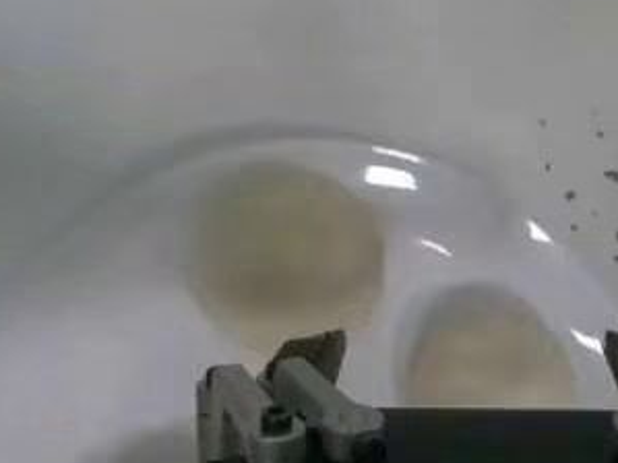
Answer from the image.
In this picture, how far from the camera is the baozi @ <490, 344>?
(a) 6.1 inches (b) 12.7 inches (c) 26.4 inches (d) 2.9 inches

b

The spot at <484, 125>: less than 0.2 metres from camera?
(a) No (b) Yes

a

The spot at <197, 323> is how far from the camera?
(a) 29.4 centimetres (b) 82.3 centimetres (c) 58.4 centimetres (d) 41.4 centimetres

a

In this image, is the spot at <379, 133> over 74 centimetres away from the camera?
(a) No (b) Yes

a

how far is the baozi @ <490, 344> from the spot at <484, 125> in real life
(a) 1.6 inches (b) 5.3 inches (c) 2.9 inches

b

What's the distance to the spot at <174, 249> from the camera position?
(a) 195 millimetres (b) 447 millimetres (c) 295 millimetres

c

